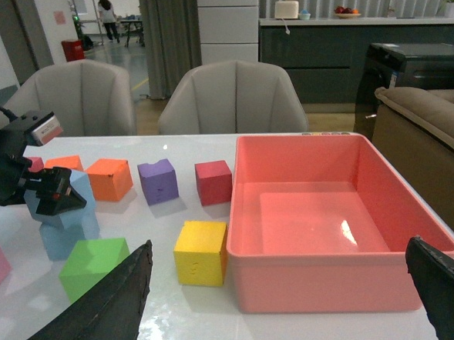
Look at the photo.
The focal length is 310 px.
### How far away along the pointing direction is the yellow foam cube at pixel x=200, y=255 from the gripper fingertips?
205 millimetres

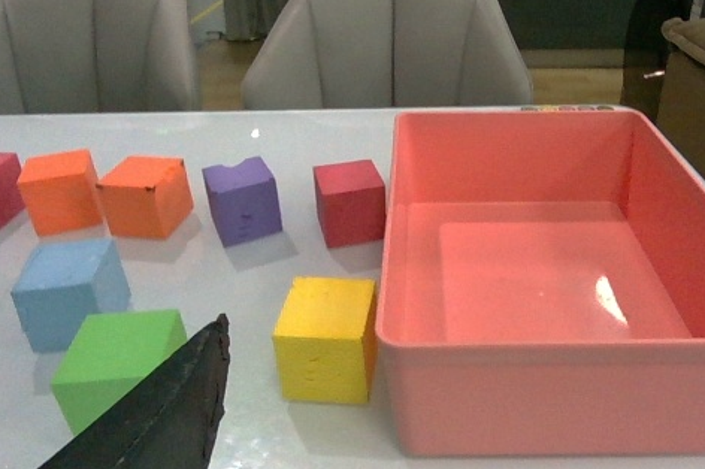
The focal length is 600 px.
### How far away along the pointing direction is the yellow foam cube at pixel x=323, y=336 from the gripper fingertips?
206 millimetres

